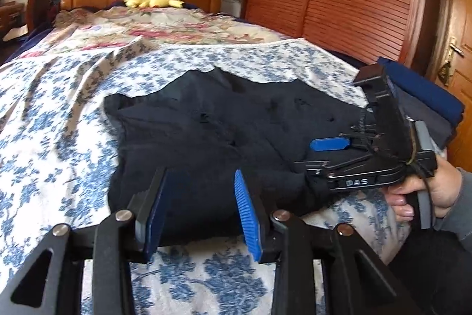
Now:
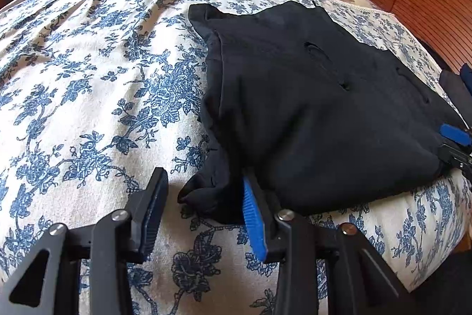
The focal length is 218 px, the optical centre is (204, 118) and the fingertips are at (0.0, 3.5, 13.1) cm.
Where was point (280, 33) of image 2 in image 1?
[177, 110]
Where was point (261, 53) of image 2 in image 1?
[158, 136]
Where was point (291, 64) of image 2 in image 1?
[184, 141]
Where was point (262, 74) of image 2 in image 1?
[158, 157]
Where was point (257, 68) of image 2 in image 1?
[154, 153]
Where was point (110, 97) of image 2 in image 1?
[54, 196]
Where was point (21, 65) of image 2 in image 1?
out of view
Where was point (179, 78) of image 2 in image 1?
[101, 173]
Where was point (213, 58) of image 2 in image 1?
[122, 149]
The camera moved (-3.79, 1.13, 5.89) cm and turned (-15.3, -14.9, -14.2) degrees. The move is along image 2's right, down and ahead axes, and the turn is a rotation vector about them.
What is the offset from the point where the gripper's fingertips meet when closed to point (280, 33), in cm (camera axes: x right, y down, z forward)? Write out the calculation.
In image 1: (177, 110)
Lens distortion: too large to triangulate
Depth ≈ 24.0 cm
Right of the camera ≈ 9.4 cm
Down from the camera ≈ -10.3 cm
From the fingertips = (right, down, depth) - fingertips = (9.4, -10.3, 24.0) - (0.0, 3.5, 13.1) = (9.4, -13.8, 10.9) cm
Between the fingers? no
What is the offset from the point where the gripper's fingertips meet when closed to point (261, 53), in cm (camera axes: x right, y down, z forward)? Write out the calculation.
In image 1: (158, 136)
Lens distortion: too large to triangulate
Depth ≈ 17.2 cm
Right of the camera ≈ 4.8 cm
Down from the camera ≈ -5.4 cm
From the fingertips = (right, down, depth) - fingertips = (4.8, -5.4, 17.2) - (0.0, 3.5, 13.1) = (4.8, -8.9, 4.1) cm
Between the fingers? no
